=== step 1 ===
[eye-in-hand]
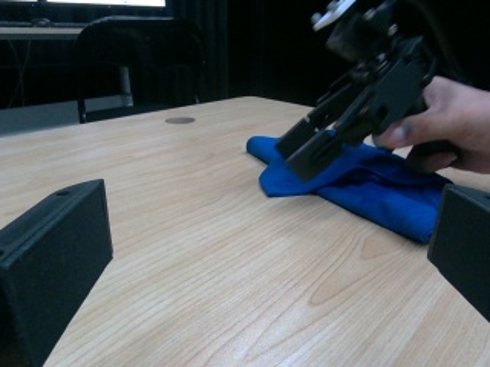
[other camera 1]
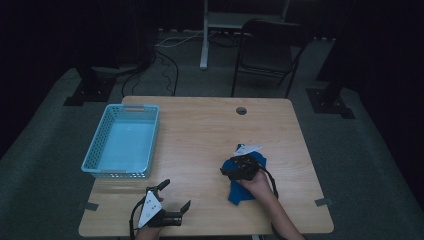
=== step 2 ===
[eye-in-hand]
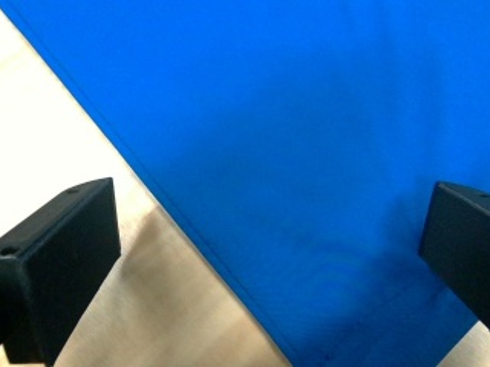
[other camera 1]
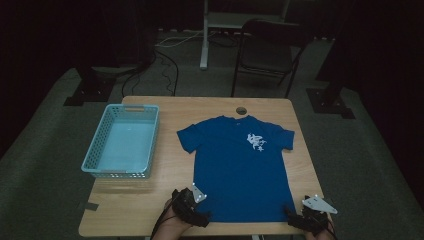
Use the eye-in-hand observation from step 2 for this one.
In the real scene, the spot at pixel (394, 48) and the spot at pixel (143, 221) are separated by 3.9 inches, point to point.
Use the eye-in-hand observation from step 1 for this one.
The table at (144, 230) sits 9.7 inches from the camera.
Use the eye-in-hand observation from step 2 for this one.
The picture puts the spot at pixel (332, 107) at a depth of 4.1 inches.
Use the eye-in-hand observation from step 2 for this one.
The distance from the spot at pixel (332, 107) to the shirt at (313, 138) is 0.5 inches.
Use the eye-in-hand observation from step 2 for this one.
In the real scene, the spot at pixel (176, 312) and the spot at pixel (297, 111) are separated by 2.8 inches, point to point.
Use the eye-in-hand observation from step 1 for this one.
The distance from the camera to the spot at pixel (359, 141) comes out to 9.6 inches.
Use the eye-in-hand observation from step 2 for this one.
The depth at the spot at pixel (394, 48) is 4.3 inches.
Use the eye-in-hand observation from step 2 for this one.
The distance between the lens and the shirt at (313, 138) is 4.0 inches.
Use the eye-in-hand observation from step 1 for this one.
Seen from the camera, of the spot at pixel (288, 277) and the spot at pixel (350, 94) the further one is the spot at pixel (350, 94).
